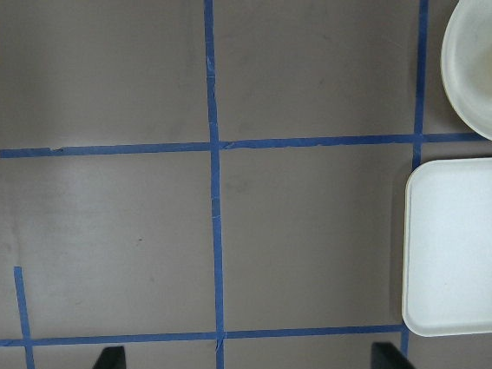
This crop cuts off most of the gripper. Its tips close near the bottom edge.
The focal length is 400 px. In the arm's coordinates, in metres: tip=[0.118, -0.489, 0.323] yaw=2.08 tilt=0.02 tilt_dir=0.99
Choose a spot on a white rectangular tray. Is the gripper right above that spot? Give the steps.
White rectangular tray: at (449, 252)
Going straight down, the gripper lands at: (224, 221)
Gap right in the picture: about 0.276 m
Gap up in the picture: about -0.045 m
Picture right, in the arm's axes = (cos(yaw), sin(yaw)) = (cos(2.08), sin(2.08)) = (-0.487, 0.873)
Picture up, in the arm's axes = (-sin(yaw), cos(yaw)) = (-0.873, -0.487)
Move = gap right * picture right + gap up * picture up = 0.276 * (-0.487, 0.873) + (-0.045) * (-0.873, -0.487) = (-0.095, 0.263) m
New position = tip + move = (0.118, -0.489) + (-0.095, 0.263) = (0.023, -0.226) m
Length of the move = sqrt((-0.095)^2 + 0.263^2) = 0.280 m
Lined up (within 0.02 m)? 0.280 >= 0.02, so no
